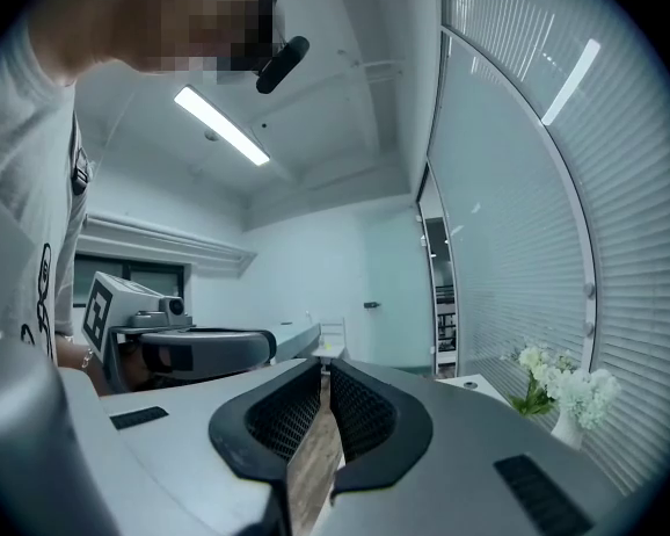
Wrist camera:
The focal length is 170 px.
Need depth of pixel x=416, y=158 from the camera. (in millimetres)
approximately 1666 millimetres

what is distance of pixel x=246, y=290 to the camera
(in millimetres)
approximately 2999 millimetres

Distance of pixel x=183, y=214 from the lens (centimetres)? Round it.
approximately 206 centimetres

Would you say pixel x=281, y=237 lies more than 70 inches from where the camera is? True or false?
true

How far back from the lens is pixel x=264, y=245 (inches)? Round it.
approximately 118 inches

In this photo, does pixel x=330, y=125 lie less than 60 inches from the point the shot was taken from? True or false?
false

